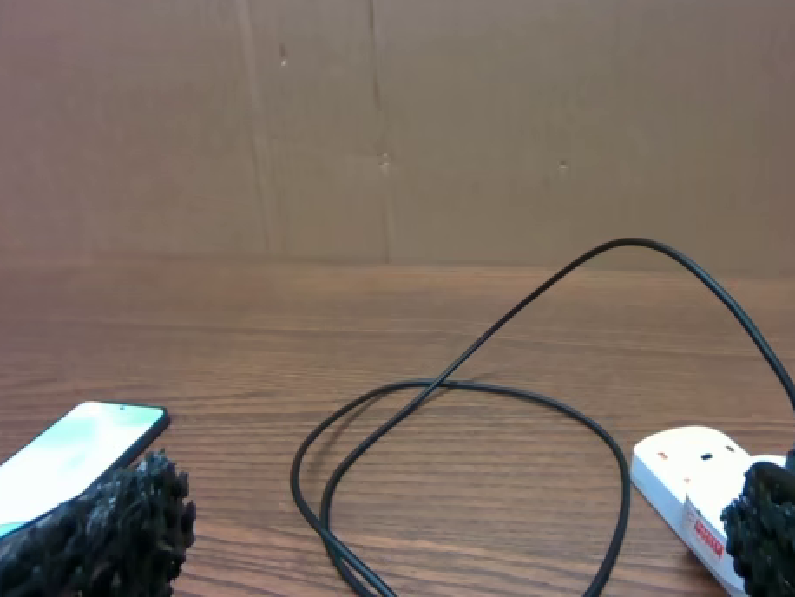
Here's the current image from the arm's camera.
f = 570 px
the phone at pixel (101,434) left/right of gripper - left
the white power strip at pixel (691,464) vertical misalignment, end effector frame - 0.154 m down
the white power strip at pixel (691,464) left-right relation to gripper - right
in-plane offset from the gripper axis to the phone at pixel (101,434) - 0.249 m left; 0.179 m down
